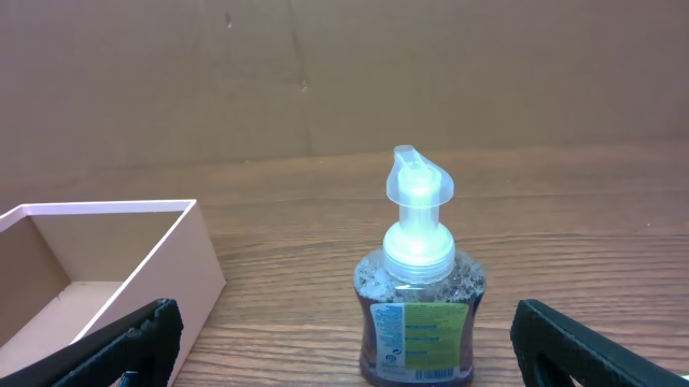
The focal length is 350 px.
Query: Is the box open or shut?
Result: The box is open at the top.
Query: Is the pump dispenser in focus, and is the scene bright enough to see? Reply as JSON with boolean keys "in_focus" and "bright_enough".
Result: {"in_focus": true, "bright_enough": true}
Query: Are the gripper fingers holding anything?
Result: No, the gripper fingers are not holding anything.
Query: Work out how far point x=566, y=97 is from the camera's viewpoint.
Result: 54.7 cm
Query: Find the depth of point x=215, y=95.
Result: 58.9 cm
